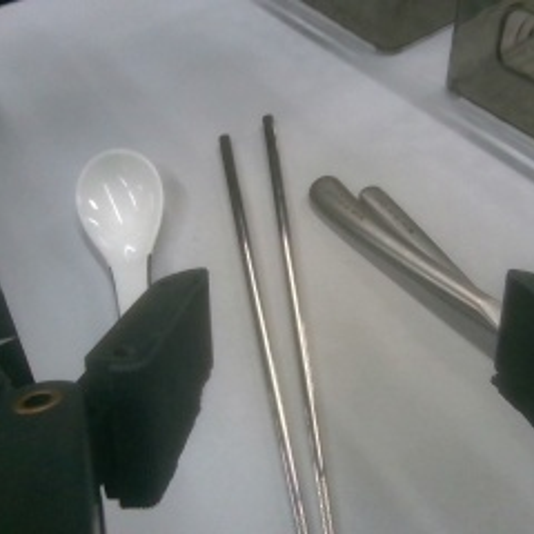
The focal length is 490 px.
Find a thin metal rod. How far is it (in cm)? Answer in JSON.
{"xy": [268, 119], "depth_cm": 28.1}
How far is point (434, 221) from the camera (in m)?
0.23
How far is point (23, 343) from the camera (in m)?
0.21
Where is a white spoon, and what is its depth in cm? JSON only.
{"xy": [119, 192], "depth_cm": 23.6}
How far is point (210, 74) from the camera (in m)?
0.32
